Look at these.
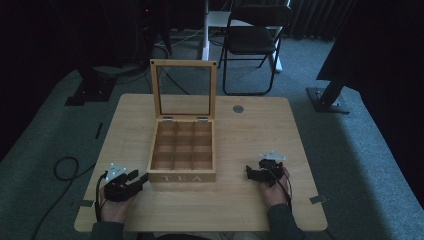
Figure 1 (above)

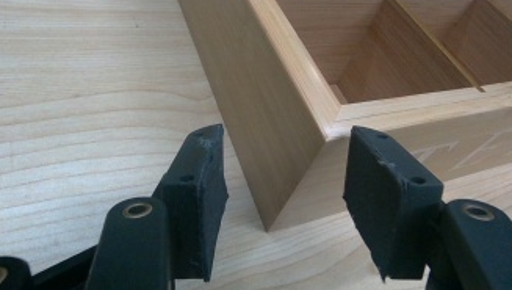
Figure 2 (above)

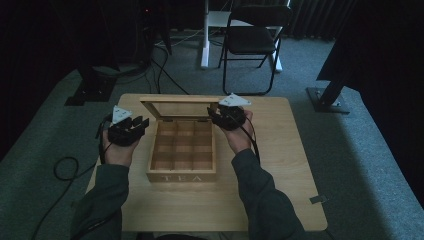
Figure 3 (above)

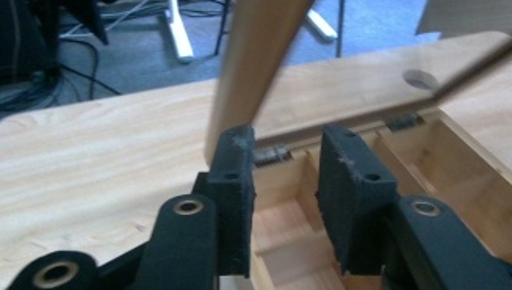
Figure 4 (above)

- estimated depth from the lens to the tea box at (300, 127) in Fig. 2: 11.4cm
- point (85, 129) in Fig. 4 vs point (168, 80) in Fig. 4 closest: point (85, 129) in Fig. 4
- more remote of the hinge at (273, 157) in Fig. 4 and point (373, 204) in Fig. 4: the hinge at (273, 157) in Fig. 4
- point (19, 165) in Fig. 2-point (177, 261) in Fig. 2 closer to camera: point (177, 261) in Fig. 2
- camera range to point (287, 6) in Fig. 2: 15.4cm
